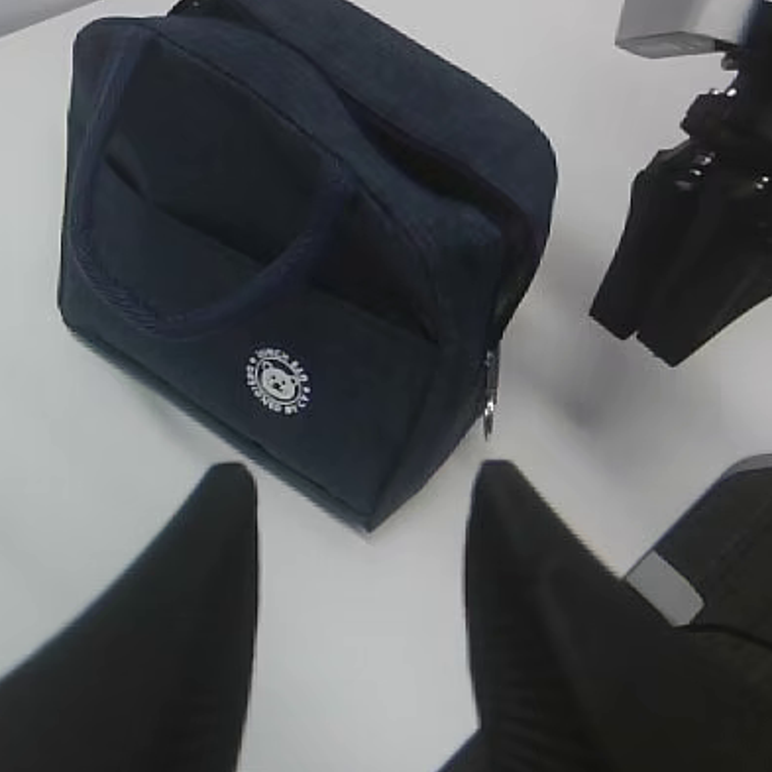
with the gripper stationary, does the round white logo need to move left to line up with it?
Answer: Nope
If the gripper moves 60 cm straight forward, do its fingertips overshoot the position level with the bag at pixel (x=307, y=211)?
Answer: Yep
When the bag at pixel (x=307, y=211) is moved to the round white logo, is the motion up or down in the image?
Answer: down
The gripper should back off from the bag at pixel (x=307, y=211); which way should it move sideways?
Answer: right
